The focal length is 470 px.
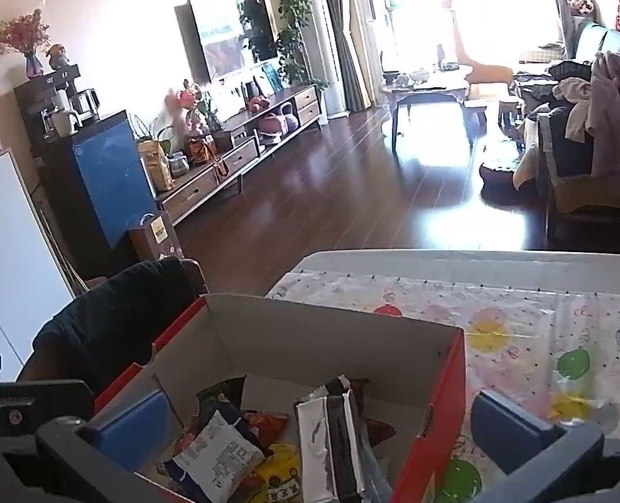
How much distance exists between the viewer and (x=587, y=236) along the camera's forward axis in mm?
1843

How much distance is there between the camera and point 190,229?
2959 millimetres

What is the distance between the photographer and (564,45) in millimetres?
3641

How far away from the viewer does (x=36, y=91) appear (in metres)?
1.966

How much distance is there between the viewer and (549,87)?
7.039ft

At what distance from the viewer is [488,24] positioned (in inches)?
155.94

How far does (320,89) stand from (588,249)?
11.030ft

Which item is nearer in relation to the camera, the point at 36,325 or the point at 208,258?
the point at 36,325

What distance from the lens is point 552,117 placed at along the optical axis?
5.524 ft

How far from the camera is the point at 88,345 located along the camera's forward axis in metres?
0.652

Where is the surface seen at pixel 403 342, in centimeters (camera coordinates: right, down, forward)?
(8.1, 7.8, 39.5)

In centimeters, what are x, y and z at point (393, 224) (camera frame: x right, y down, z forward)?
(45.3, -15.1, 252.5)

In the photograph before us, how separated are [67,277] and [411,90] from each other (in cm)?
262.3

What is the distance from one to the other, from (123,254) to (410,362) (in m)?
2.161

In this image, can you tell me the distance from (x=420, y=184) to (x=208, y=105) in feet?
5.346

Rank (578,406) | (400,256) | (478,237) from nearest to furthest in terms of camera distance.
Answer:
1. (578,406)
2. (400,256)
3. (478,237)

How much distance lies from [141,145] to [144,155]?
76mm

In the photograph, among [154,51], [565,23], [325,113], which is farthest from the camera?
[325,113]

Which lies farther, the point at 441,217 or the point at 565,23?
the point at 565,23

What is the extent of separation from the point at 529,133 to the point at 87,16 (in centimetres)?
256.2

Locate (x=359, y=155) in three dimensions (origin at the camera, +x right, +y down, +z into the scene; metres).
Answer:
(0.389, -0.762, 3.655)

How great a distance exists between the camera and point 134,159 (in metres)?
2.315

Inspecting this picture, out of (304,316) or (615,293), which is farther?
(615,293)
